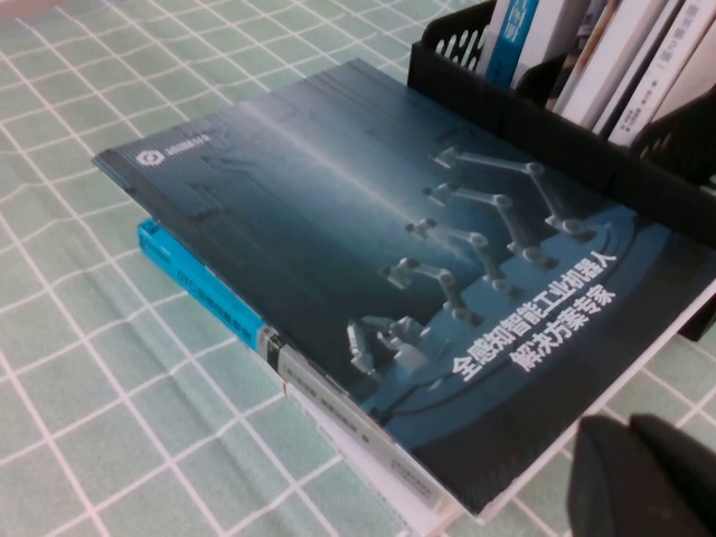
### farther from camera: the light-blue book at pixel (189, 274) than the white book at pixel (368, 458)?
Yes

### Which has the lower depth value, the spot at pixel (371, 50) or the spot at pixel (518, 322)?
The spot at pixel (518, 322)

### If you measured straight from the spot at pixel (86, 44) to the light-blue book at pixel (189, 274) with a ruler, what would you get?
36.2 centimeters

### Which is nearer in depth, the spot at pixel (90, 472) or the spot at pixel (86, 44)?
The spot at pixel (90, 472)

